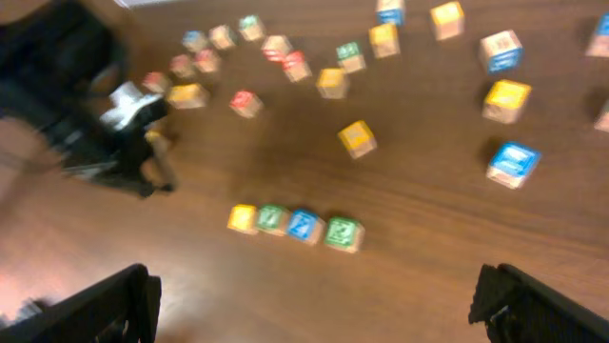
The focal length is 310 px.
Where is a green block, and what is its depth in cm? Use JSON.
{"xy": [341, 234], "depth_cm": 34.9}
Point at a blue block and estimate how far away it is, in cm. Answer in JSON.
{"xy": [303, 220], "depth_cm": 37.5}
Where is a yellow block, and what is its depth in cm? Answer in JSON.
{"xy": [508, 93], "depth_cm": 34.7}
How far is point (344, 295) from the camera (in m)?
0.35
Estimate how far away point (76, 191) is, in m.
0.66
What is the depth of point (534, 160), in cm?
30.9
